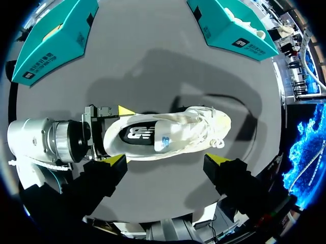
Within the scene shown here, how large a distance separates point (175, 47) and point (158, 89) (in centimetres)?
14.0

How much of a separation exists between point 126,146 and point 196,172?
222 mm

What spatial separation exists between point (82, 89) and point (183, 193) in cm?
43.3

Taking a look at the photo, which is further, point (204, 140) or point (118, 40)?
point (118, 40)

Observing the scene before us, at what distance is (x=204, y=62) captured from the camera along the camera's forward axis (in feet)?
0.928

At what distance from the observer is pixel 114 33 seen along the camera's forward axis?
232 mm

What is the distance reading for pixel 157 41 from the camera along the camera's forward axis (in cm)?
25.7

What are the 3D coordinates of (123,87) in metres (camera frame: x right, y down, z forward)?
(-0.103, -0.074, 0.246)

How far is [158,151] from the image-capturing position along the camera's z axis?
0.613 ft

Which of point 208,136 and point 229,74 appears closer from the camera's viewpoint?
point 208,136

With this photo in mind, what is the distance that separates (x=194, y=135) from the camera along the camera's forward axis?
0.195m

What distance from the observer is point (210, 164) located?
0.300 feet

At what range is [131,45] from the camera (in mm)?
244

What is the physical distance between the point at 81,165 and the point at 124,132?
0.666 ft

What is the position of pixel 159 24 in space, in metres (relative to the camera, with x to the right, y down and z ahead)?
(-0.019, -0.300, 0.255)

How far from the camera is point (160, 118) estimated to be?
0.559ft

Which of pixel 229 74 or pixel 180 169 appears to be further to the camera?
pixel 229 74
